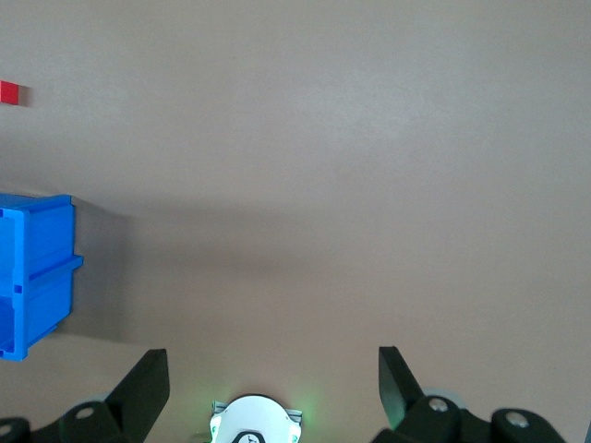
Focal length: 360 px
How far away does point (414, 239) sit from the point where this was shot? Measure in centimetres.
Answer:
Approx. 65.8 centimetres
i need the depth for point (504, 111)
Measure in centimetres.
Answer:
Approx. 60.8 centimetres
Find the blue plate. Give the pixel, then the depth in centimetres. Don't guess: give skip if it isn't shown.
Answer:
skip
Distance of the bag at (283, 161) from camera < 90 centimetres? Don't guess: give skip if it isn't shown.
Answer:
skip
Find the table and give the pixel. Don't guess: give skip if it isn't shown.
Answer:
(272, 369)
